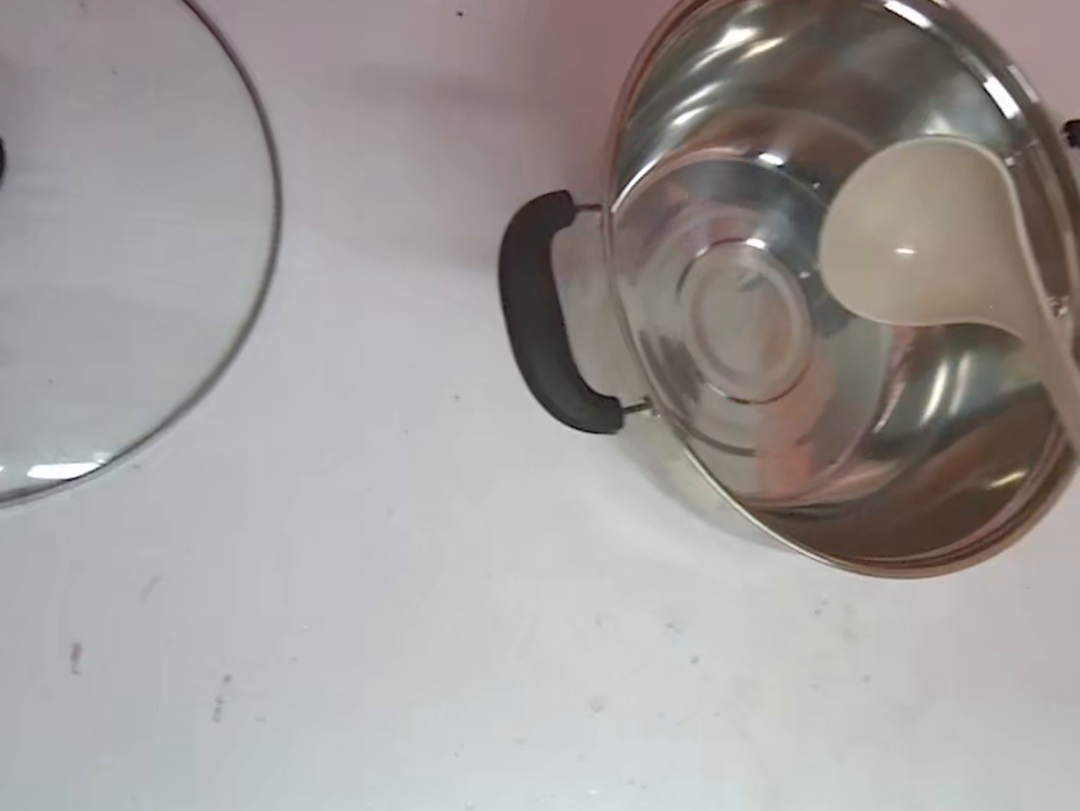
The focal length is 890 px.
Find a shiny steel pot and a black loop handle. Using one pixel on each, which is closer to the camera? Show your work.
Shiny steel pot: at (870, 440), depth: about 50.1 cm
Black loop handle: at (527, 280), depth: about 31.5 cm
Comparison: 31.5 < 50.1
Closer to the camera: black loop handle
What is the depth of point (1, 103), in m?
0.370
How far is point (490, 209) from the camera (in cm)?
44.5
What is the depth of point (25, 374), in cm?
35.6
